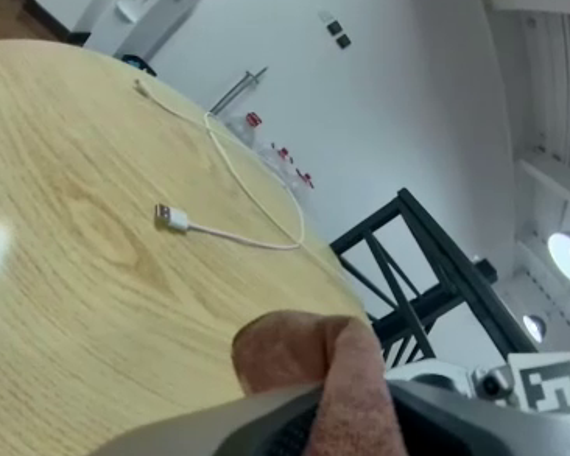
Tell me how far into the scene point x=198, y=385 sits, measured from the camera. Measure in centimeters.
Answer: 11.3
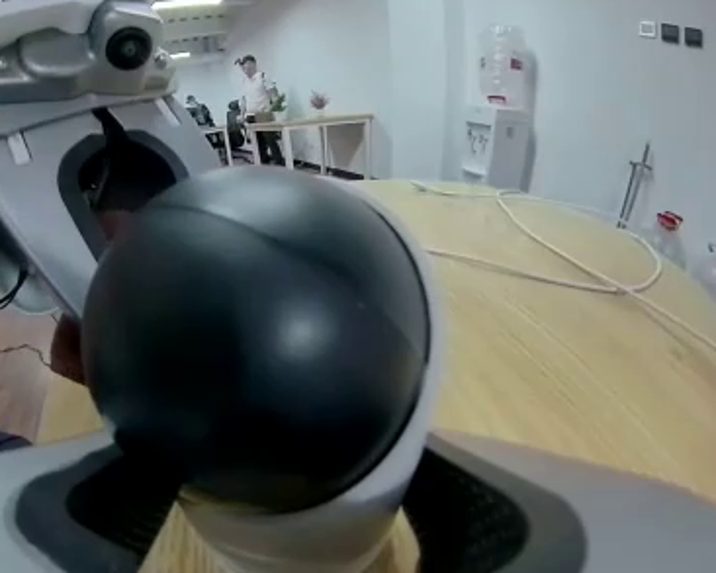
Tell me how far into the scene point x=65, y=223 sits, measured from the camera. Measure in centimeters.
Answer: 5.8
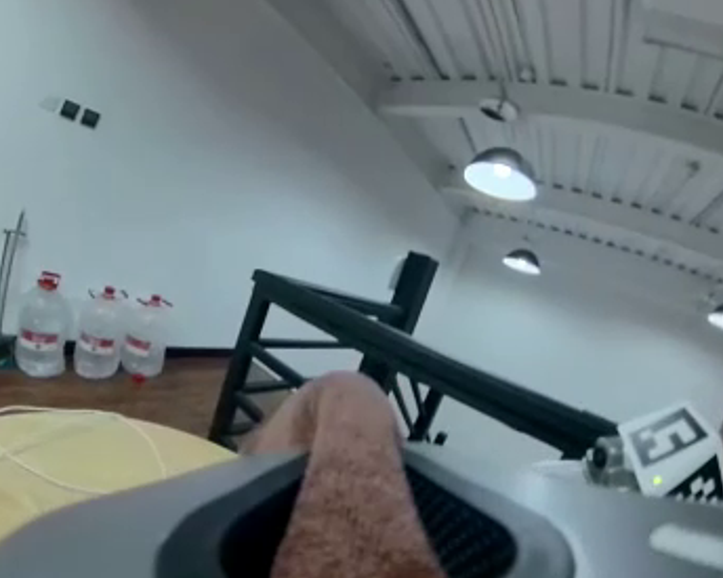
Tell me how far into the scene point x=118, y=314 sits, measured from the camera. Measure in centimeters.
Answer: 142.1
